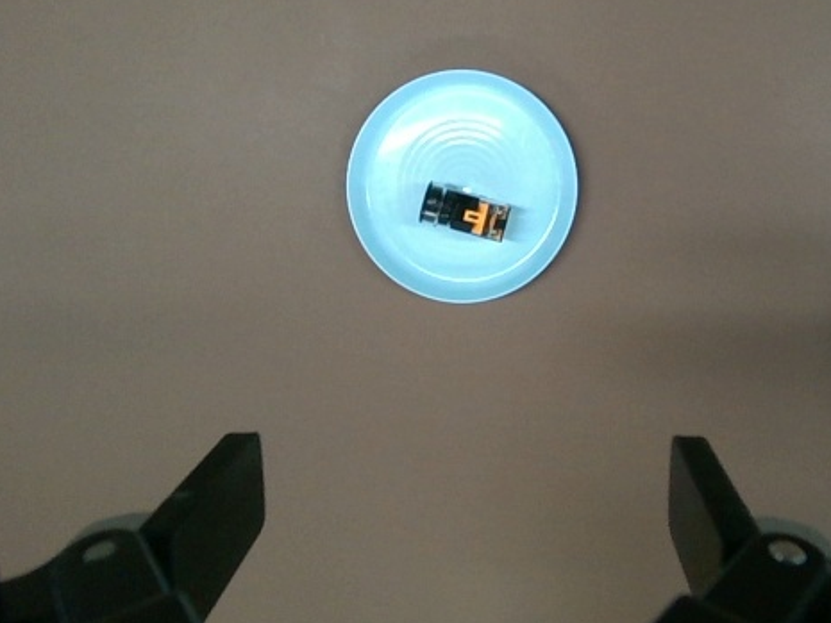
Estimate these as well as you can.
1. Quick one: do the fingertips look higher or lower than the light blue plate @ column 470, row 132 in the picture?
Lower.
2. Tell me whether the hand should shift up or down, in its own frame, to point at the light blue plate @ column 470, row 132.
Up.
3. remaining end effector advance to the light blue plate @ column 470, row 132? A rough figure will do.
16 in.
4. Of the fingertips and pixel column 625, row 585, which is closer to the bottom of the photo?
Pixel column 625, row 585.
